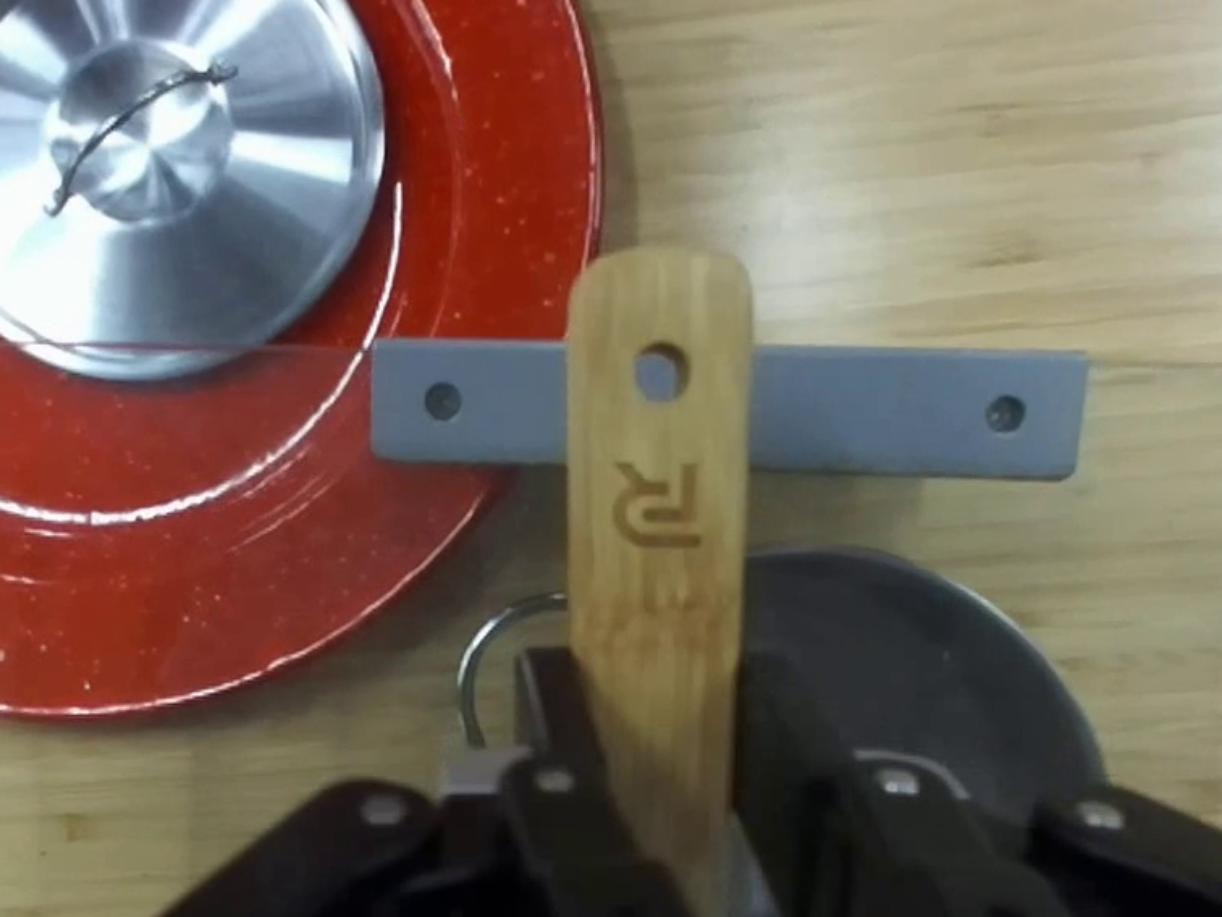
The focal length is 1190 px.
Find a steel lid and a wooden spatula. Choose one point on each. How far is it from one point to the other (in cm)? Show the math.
Steel lid: pixel (146, 135), depth: about 29.4 cm
Wooden spatula: pixel (663, 296), depth: about 15.4 cm
Gap across the image: about 12.7 cm
Depth gap = 29.4 - 15.4 = 14.0 cm
Total distance = sqrt(gap across the image^2 + depth gap^2) = sqrt(12.7^2 + 14.0^2) = 18.9 cm
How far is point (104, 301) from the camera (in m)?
0.295
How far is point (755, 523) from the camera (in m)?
0.291
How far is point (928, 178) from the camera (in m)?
0.288
